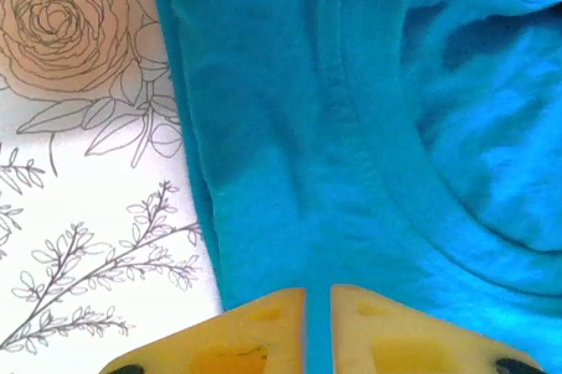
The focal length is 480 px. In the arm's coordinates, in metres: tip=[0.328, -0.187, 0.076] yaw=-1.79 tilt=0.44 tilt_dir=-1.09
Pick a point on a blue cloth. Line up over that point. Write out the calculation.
Blue cloth: at (439, 99)
Spot straight below the gripper: (265, 232)
Error right in the picture ~ 0.053 m
Error up in the picture ~ 0.035 m
Picture right, in the arm's axes = (cos(yaw), sin(yaw)) = (cos(-1.79), sin(-1.79)) = (-0.217, -0.976)
Picture up, in the arm's axes = (-sin(yaw), cos(yaw)) = (0.976, -0.217)
Move = error right * picture right + error up * picture up = 0.053 * (-0.217, -0.976) + 0.035 * (0.976, -0.217) = (0.023, -0.059) m
New position = tip + move = (0.328, -0.187) + (0.023, -0.059) = (0.351, -0.246) m
Length of the move = sqrt(0.023**2 + (-0.059)**2) = 0.063 m
Already lined up (within 0.02 m)? 0.063 >= 0.02, so no
